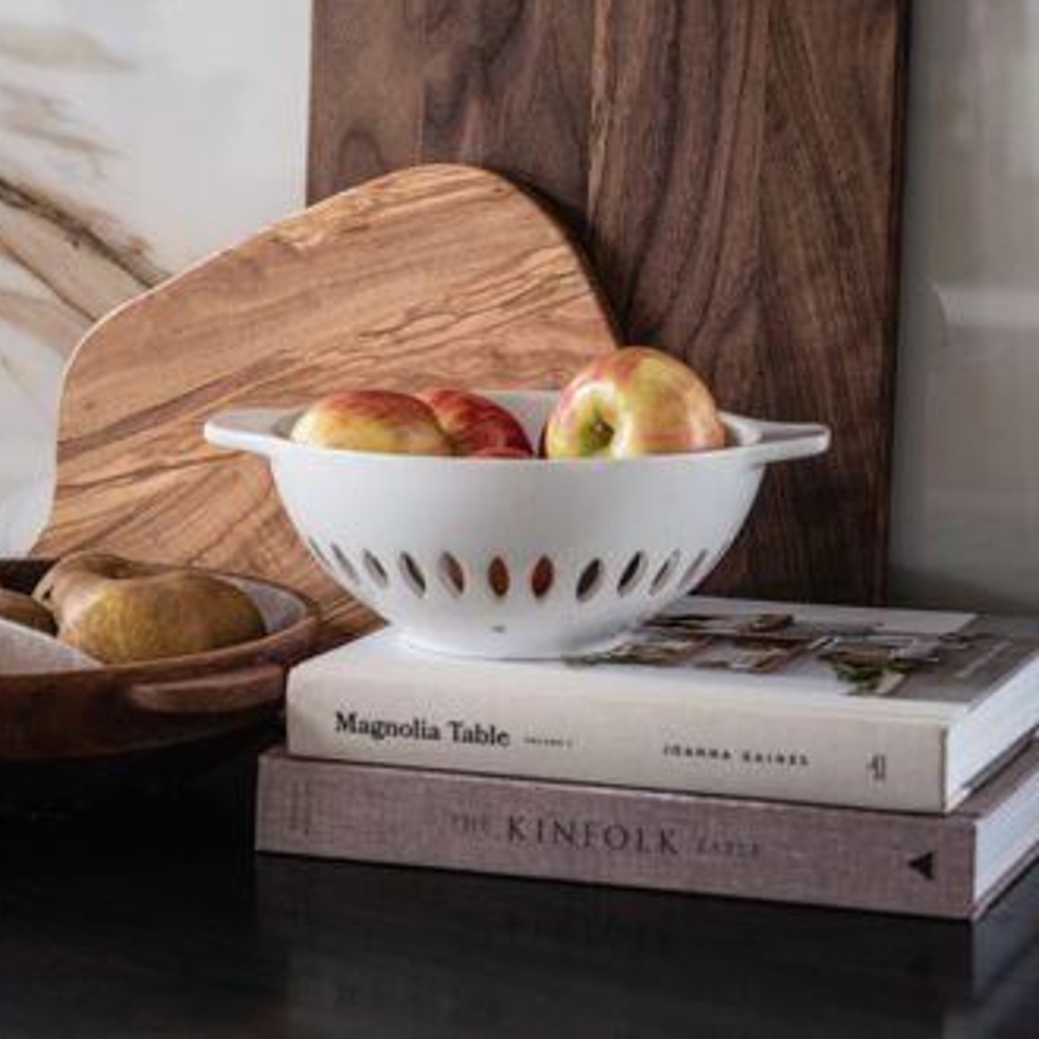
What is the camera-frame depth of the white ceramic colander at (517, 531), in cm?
161.7
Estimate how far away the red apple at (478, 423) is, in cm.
169.5
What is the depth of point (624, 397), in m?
1.65
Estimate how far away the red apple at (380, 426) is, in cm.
165.8
